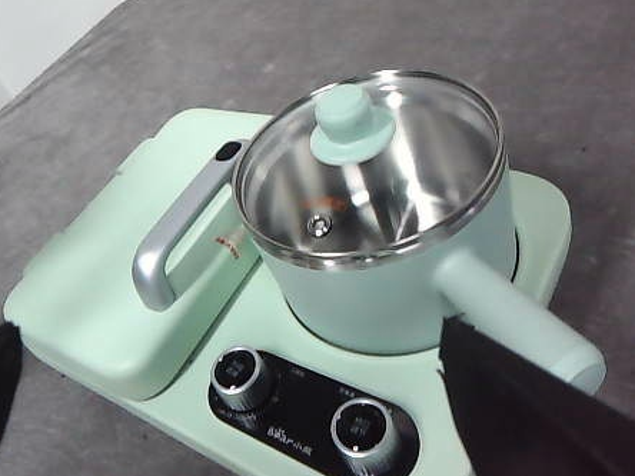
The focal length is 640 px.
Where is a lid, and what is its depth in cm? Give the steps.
Location: (376, 166)
Endpoints: (242, 212), (500, 123)
Size in the image = √((500 − 242)² + (212 − 123)²) = 273 px
True size ≈ 15.5 cm
Depth = focal length × true size ÷ size in the image = 640 × 15.5 ÷ 273 = 36.3 cm
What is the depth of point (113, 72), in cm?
92.8
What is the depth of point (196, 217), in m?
0.440
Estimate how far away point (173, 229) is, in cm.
42.9
